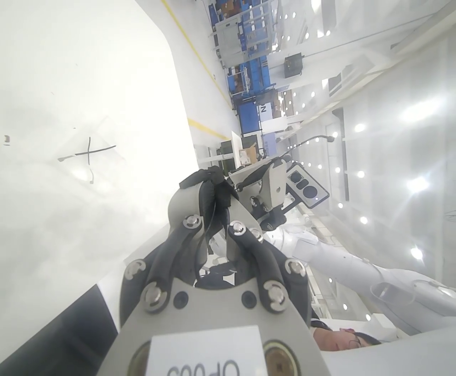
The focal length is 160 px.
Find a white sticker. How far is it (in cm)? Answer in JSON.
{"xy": [230, 351], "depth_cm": 4.7}
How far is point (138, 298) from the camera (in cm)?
6.4
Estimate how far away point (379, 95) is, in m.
4.010
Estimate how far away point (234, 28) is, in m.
4.228
